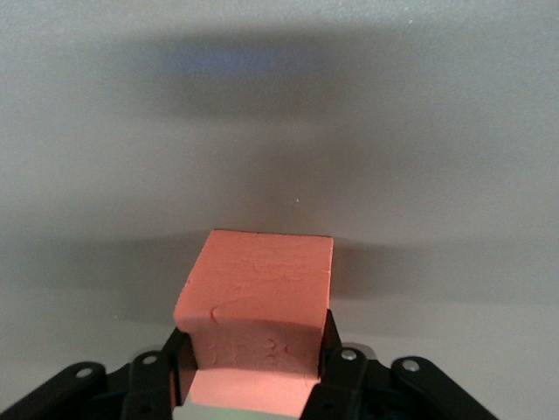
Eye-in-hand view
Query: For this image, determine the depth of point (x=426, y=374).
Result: 10.6 cm
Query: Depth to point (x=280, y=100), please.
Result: 13.3 cm
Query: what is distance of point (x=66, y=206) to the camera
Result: 17.3 cm
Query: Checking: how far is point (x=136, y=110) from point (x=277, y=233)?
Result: 8.4 cm
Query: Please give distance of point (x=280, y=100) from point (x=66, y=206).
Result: 12.5 cm
